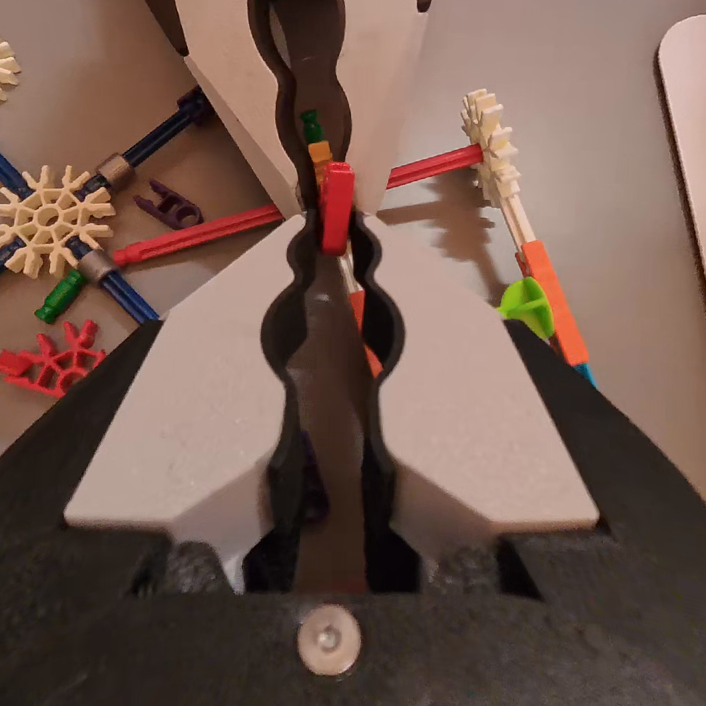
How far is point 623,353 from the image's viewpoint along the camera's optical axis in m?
0.175

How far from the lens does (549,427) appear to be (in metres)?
0.078

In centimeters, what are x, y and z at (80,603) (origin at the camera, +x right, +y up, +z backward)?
(-2.8, -2.5, -5.9)

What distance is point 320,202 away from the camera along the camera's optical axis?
13.7 centimetres

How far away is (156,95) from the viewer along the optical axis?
18.5 centimetres

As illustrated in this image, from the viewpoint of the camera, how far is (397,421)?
79mm

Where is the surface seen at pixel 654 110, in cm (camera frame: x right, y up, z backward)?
(11.8, 9.6, -20.0)

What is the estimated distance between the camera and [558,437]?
0.077 metres

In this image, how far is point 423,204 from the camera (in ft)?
0.600

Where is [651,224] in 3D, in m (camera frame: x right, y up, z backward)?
(0.105, 0.047, -0.187)

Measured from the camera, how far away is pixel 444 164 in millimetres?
167

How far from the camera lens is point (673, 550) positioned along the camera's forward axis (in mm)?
66
